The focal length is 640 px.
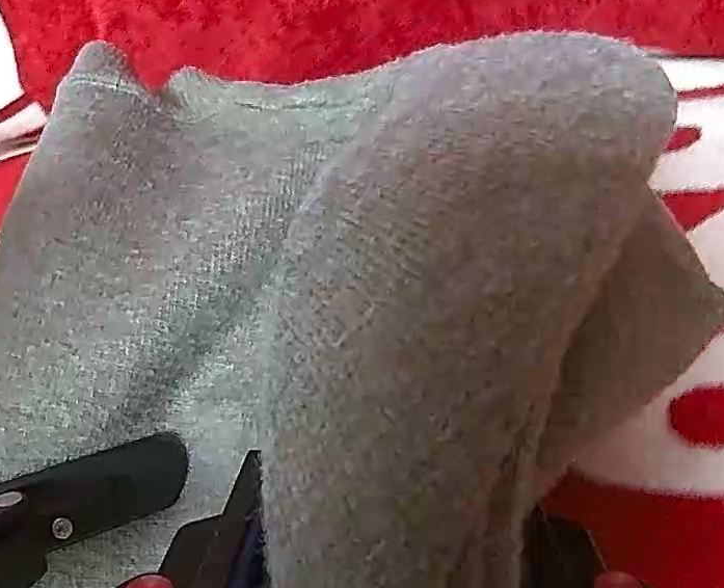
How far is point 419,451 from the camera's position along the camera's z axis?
3.22 inches

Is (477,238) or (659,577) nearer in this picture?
(477,238)

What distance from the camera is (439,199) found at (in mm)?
87

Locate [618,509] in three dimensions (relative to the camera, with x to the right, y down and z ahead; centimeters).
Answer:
(7.9, 6.8, 18.0)

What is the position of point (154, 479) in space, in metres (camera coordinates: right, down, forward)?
(-0.049, 0.044, 0.141)

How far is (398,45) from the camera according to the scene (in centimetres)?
30.9

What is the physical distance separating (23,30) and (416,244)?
455 millimetres

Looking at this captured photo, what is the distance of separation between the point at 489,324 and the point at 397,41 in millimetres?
261

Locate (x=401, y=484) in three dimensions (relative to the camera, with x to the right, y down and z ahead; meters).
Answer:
(0.005, 0.025, 0.081)

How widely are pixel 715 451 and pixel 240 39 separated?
310 mm

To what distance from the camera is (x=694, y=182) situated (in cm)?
24.0

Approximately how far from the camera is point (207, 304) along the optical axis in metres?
0.150

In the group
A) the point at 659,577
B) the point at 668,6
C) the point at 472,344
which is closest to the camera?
the point at 472,344

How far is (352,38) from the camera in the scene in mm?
315

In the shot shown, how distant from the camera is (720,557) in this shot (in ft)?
0.516

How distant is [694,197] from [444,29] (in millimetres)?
146

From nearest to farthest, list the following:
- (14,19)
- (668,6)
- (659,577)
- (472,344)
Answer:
(472,344), (659,577), (668,6), (14,19)

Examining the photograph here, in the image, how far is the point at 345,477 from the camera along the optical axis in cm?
8.3

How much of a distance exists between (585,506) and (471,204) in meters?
0.139

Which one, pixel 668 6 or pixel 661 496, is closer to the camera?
pixel 661 496

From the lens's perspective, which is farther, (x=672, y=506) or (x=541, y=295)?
(x=672, y=506)

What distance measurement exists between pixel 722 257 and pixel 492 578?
0.185m

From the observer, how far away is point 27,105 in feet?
1.458
